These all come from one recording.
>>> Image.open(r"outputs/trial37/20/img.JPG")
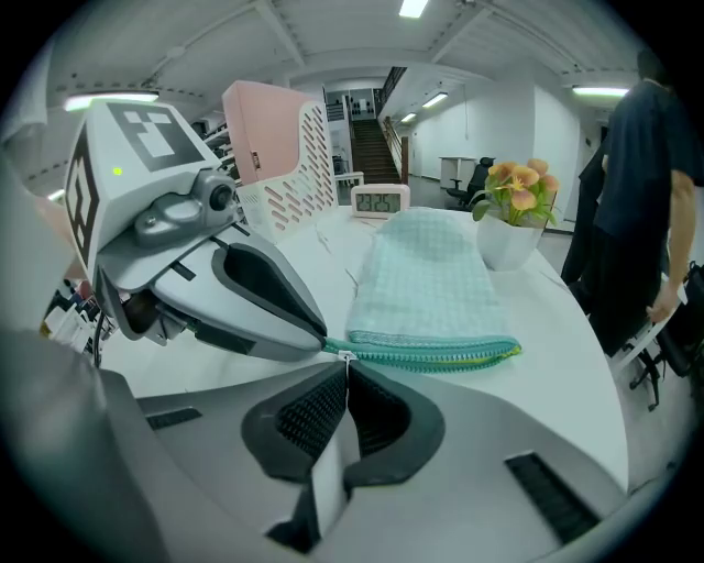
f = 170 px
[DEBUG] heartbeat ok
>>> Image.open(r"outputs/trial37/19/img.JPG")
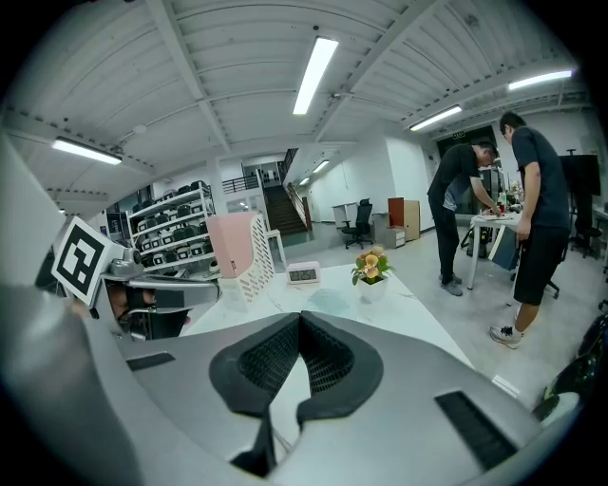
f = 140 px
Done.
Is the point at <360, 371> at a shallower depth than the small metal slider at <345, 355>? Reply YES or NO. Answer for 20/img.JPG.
YES.
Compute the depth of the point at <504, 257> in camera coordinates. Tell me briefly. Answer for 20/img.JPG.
Somewhere near 164 millimetres.
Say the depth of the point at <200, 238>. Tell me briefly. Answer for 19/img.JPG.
It's about 2576 millimetres away.
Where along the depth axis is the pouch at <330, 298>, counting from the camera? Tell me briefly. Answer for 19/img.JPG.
It's about 355 millimetres away.
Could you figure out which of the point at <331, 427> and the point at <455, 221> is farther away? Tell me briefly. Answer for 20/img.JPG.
The point at <455, 221> is the more distant one.
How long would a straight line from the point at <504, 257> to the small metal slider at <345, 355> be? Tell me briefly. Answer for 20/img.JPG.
The distance is about 220 millimetres.
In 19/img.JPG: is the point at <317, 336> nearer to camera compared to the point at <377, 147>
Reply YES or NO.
YES.
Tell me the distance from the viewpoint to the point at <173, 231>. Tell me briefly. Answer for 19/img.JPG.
Its depth is about 2259 millimetres.
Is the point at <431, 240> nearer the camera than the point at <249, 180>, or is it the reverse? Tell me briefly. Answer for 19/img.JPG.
Looks like the point at <431, 240>.
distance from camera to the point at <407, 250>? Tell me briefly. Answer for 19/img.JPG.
It's about 2336 millimetres away.
